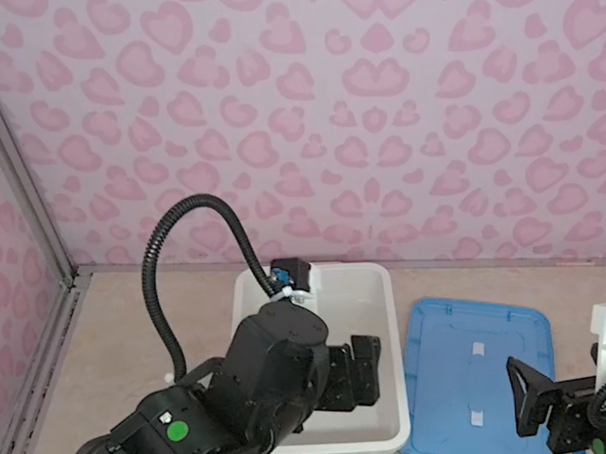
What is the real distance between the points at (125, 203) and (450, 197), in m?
0.586
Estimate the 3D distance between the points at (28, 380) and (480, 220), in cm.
86.3
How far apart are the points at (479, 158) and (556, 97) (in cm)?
15.2
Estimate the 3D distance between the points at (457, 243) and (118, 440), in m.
0.900
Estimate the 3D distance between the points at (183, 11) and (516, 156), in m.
0.575
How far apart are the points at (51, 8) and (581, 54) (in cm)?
76.7
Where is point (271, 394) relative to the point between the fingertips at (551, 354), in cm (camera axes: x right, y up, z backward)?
-26.9, -2.2, 16.2
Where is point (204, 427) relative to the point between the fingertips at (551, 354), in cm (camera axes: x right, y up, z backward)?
-31.3, -4.3, 19.5
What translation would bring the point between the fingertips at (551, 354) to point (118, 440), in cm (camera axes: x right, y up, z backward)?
-37.5, -5.1, 19.8
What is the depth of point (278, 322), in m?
0.485
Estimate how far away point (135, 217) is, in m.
1.171
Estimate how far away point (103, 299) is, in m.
1.194
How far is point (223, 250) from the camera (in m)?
1.244
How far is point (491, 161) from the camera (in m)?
1.095
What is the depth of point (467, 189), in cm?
113.8
